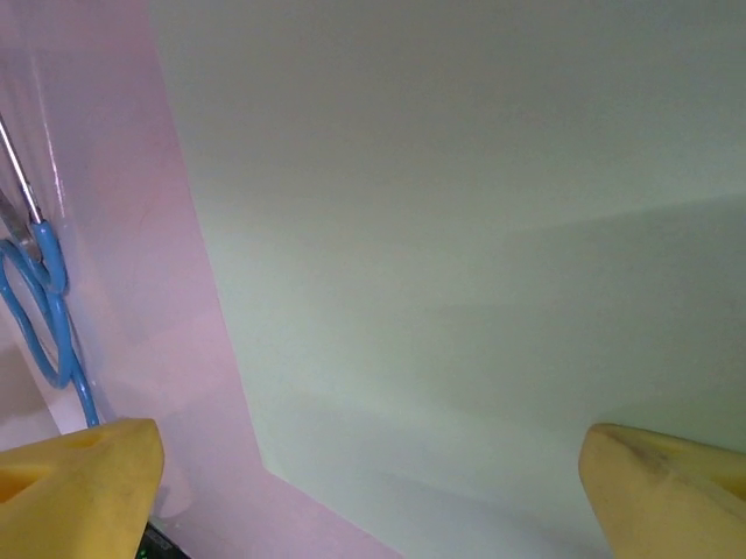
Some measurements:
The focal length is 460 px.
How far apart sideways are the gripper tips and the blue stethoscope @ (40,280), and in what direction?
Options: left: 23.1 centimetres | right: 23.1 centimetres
left: 23.1 centimetres
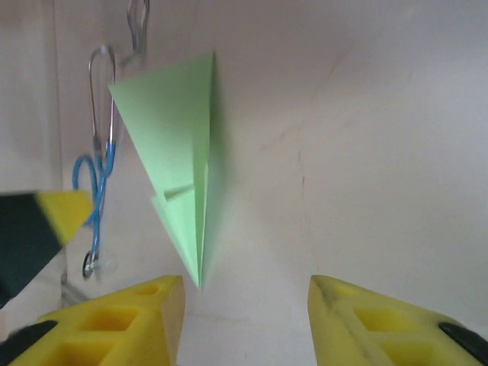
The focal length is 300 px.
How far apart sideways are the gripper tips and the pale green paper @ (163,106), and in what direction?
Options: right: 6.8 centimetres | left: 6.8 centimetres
left: 6.8 centimetres
